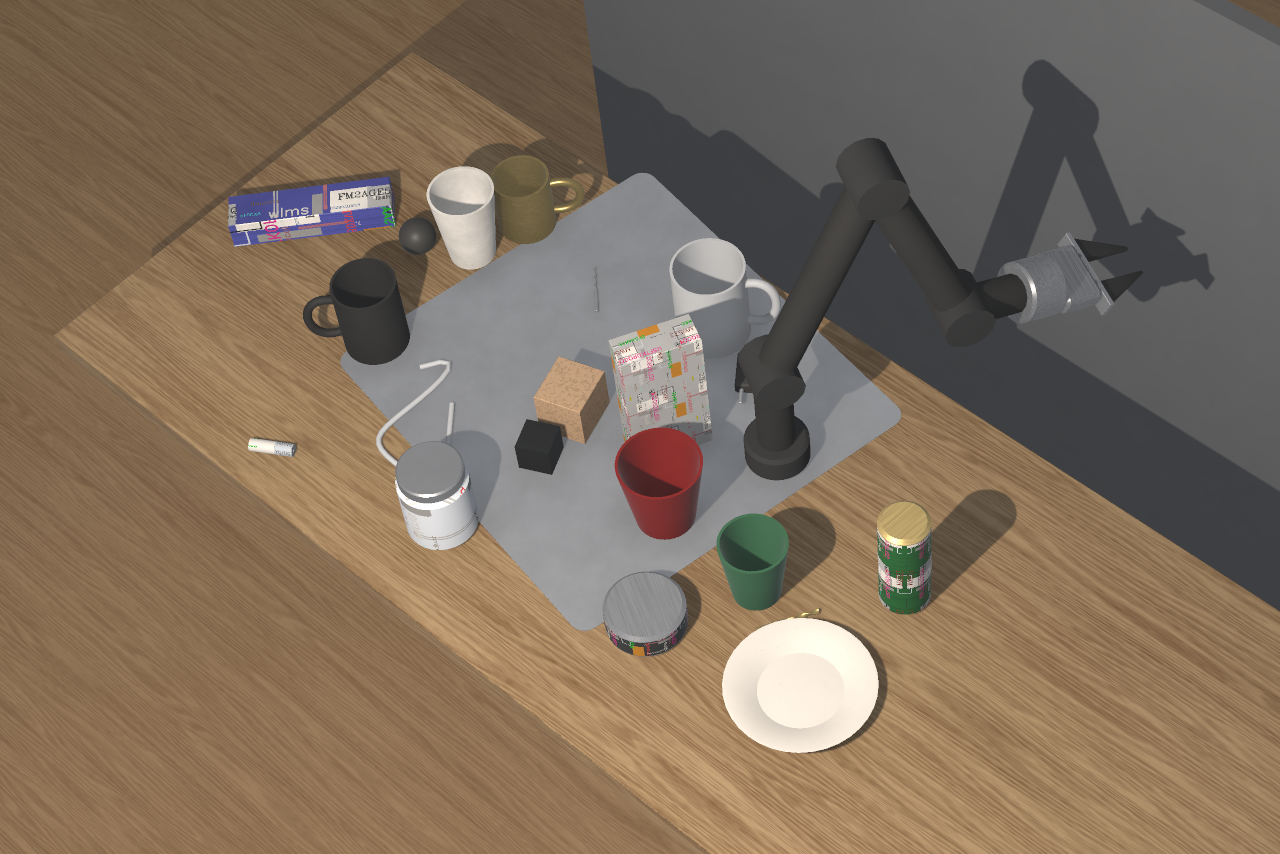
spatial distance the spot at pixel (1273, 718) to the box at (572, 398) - 79 cm.
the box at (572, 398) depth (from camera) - 277 cm.
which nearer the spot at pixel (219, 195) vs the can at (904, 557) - The can at (904, 557).
